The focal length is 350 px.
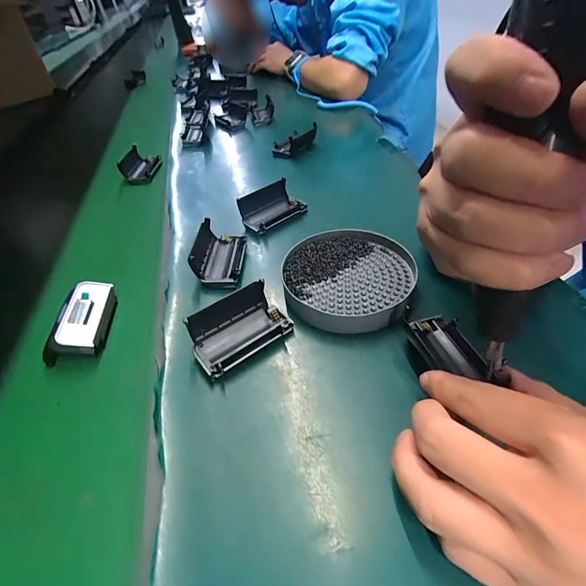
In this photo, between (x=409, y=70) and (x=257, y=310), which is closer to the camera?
(x=257, y=310)

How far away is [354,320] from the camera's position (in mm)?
262

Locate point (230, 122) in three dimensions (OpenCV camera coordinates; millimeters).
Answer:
(-117, -318, 646)

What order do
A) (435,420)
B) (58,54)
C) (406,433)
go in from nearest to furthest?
1. (435,420)
2. (406,433)
3. (58,54)

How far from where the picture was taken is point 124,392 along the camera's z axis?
27.7 centimetres

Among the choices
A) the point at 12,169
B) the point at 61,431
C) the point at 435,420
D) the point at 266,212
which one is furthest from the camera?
the point at 12,169

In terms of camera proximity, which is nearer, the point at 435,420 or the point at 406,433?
the point at 435,420

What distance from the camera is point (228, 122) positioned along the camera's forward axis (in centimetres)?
64.6

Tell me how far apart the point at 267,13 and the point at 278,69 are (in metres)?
0.32

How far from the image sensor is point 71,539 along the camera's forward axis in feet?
0.79

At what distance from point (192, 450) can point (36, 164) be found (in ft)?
3.89

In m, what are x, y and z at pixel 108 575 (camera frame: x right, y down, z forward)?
(-0.126, 0.192, 0.236)

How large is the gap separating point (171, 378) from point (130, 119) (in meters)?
1.04

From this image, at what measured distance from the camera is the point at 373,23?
64.1cm

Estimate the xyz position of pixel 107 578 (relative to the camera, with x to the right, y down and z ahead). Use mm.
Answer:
(-126, 193, 234)

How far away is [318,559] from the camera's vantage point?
0.18m

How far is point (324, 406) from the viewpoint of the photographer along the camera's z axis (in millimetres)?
231

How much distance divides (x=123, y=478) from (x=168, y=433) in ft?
0.28

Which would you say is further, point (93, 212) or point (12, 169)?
point (12, 169)

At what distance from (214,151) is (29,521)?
0.51m

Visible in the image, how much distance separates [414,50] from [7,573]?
1096 millimetres

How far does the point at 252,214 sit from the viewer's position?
0.40m

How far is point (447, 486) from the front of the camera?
6.17 inches
